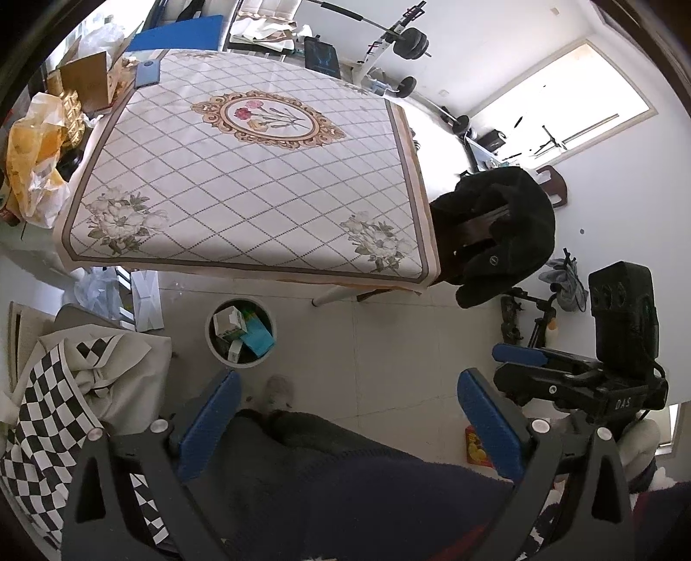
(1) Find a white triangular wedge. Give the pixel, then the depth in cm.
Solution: I don't see any white triangular wedge in this image.
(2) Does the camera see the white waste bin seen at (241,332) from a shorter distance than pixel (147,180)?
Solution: Nope
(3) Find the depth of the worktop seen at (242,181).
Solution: 42.6 cm
